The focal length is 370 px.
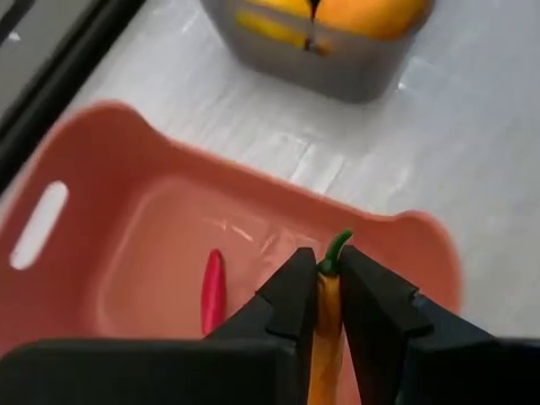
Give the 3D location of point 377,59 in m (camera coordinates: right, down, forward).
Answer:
(0.057, -0.076, 0.190)

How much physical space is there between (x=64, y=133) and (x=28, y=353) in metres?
0.174

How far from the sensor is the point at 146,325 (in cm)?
23.3

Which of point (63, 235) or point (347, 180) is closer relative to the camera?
point (63, 235)

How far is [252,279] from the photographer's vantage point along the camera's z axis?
0.756ft

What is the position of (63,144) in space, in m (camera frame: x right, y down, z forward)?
(-0.103, -0.029, 0.188)

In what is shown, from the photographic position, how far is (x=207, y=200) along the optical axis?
0.244 m

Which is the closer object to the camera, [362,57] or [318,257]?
[362,57]

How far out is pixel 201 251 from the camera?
238 millimetres

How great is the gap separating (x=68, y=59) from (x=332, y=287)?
268 mm

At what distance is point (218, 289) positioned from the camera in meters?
0.224

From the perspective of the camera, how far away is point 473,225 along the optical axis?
223mm

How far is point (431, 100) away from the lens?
24.4 centimetres

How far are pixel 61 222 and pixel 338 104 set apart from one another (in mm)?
185

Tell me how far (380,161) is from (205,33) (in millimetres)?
162

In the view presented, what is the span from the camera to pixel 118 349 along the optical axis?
3.6 cm

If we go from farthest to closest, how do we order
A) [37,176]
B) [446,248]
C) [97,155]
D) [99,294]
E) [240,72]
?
[240,72], [99,294], [97,155], [37,176], [446,248]

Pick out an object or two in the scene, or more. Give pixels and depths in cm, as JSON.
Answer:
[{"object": "green stem", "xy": [329, 267], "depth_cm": 9.5}, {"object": "orange-brown basket", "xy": [89, 270], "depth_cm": 23.3}]
